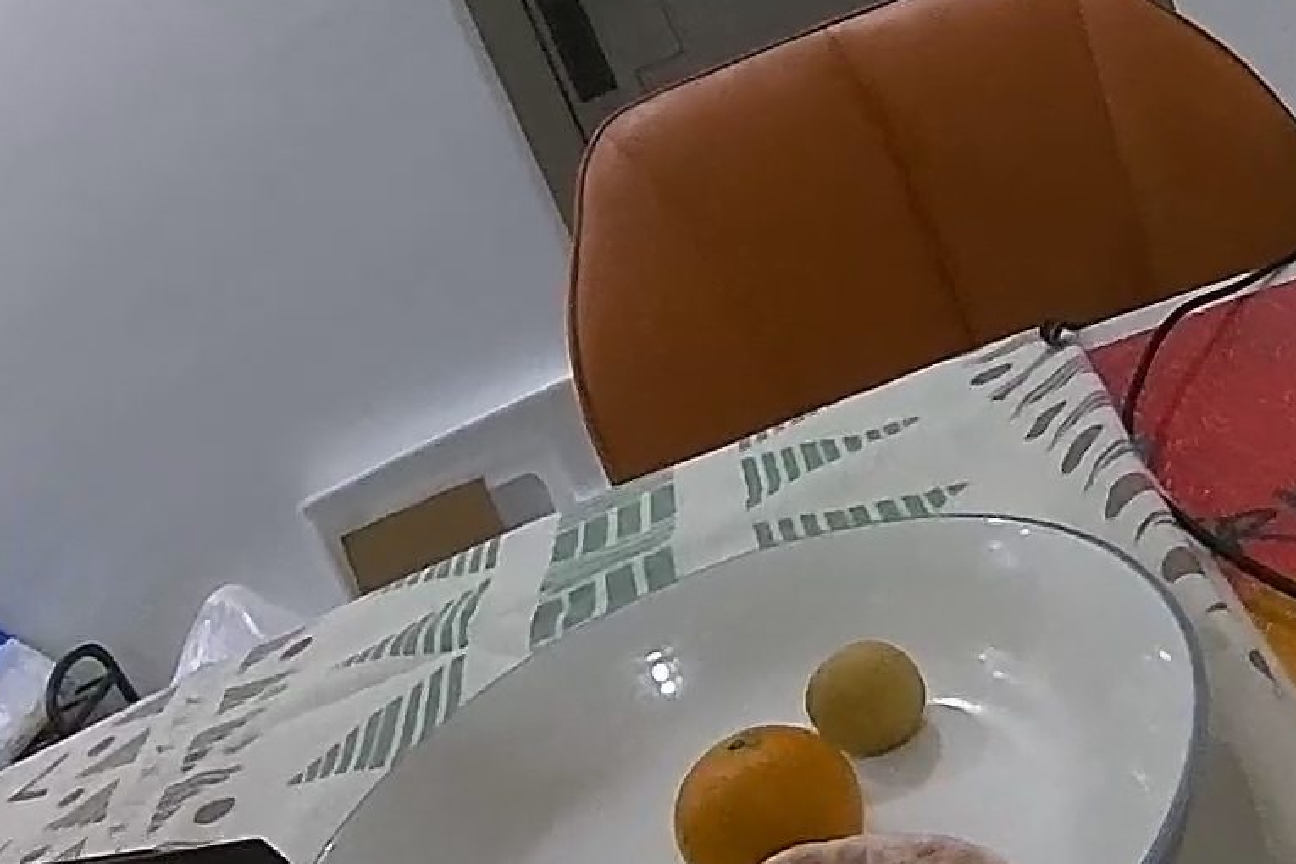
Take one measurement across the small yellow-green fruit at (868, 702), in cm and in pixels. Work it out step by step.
Actual size ≈ 2.7 cm
Edges: (840, 647), (893, 751)
Size in pixels = √((893 - 840)² + (751 - 647)²) = 117 px
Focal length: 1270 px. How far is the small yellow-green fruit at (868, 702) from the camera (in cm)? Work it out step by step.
Depth = focal length · actual size / size in pixels = 1270 · 2.7 / 117 = 29.3 cm
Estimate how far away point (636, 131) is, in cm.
76.8
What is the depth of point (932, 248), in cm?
80.1
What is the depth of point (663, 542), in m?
0.486
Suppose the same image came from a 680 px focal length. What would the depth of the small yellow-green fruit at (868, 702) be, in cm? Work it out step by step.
Depth = focal length · actual size / size in pixels = 680 · 2.7 / 117 = 15.7 cm
